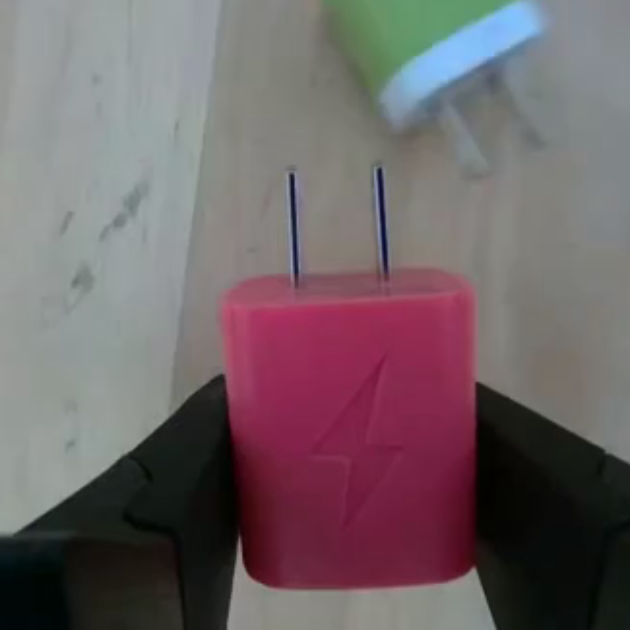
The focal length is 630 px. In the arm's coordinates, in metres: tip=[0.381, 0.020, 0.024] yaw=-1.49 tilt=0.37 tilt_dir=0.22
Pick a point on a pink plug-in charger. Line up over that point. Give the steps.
Pink plug-in charger: at (349, 441)
Going straight down, the gripper lands at: (340, 397)
Error right in the picture ≈ 0.000 m
Error up in the picture ≈ -0.001 m
Picture right, in the arm's axes = (cos(yaw), sin(yaw)) = (cos(-1.49), sin(-1.49)) = (0.081, -0.997)
Picture up, in the arm's axes = (-sin(yaw), cos(yaw)) = (0.997, 0.081)
Move = error right · picture right + error up · picture up = 0.000 · (0.081, -0.997) + (-0.001) · (0.997, 0.081) = (-0.001, 0.000) m
Goal = tip + move = (0.381, 0.020) + (-0.001, 0.000) = (0.380, 0.020) m
Distance to move = √((-0.001)² + 0.000²) = 0.001 m
Already lined up (within 0.02 m)? 0.001 < 0.02, so yes
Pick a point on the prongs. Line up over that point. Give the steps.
Prongs: at (382, 223)
Going straight down, the gripper lands at: (340, 397)
Error right in the picture ≈ 0.011 m
Error up in the picture ≈ 0.033 m
Picture right, in the arm's axes = (cos(yaw), sin(yaw)) = (cos(-1.49), sin(-1.49)) = (0.081, -0.997)
Picture up, in the arm's axes = (-sin(yaw), cos(yaw)) = (0.997, 0.081)
Move = error right · picture right + error up · picture up = 0.011 · (0.081, -0.997) + 0.033 · (0.997, 0.081) = (0.034, -0.008) m
Goal = tip + move = (0.381, 0.020) + (0.034, -0.008) = (0.415, 0.012) m
Distance to move = √(0.034² + (-0.008)²) = 0.035 m
Already lined up (within 0.02 m)? 0.035 ≥ 0.02, so no
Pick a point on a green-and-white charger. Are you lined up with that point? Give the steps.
Green-and-white charger: at (427, 20)
Going straight down, the gripper lands at: (340, 397)
Error right in the picture ≈ 0.015 m
Error up in the picture ≈ 0.066 m
Picture right, in the arm's axes = (cos(yaw), sin(yaw)) = (cos(-1.49), sin(-1.49)) = (0.081, -0.997)
Picture up, in the arm's axes = (-sin(yaw), cos(yaw)) = (0.997, 0.081)
Move = error right · picture right + error up · picture up = 0.015 · (0.081, -0.997) + 0.066 · (0.997, 0.081) = (0.067, -0.010) m
Goal = tip + move = (0.381, 0.020) + (0.067, -0.010) = (0.448, 0.010) m
Distance to move = √(0.067² + (-0.010)²) = 0.068 m
Lined up (within 0.02 m)? 0.068 ≥ 0.02, so no
